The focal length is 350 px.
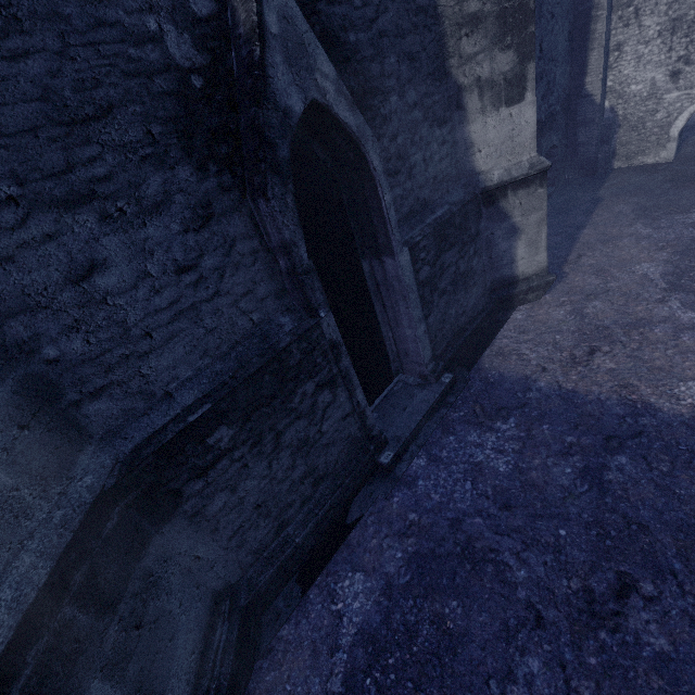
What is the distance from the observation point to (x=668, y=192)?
8656mm

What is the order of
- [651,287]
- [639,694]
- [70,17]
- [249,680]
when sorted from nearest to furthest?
1. [70,17]
2. [639,694]
3. [249,680]
4. [651,287]

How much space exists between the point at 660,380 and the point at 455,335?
2.72 meters

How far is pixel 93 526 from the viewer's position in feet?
7.79

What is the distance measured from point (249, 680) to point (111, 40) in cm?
526

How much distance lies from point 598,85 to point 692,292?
26.2ft

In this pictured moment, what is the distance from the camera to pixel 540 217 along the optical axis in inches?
239

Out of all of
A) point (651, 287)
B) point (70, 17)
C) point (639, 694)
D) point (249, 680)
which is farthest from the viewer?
point (651, 287)

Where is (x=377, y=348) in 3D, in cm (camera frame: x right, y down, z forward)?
(46, 1, 539)

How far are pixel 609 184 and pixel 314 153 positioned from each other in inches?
417

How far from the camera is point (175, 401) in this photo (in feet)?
9.70

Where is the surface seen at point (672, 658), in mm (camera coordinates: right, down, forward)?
(2460, 2354, 2629)

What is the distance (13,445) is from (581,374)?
6150mm

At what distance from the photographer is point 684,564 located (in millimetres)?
3035

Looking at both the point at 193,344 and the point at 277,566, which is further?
the point at 277,566

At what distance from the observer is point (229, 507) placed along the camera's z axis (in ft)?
10.9

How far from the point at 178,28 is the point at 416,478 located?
496 cm

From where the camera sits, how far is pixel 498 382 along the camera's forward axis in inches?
212

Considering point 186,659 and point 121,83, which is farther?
point 186,659

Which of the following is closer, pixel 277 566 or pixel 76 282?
pixel 76 282

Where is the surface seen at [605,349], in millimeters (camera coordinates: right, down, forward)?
(3899, 25, 5254)

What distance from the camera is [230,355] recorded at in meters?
3.28

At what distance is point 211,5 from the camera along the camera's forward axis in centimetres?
268
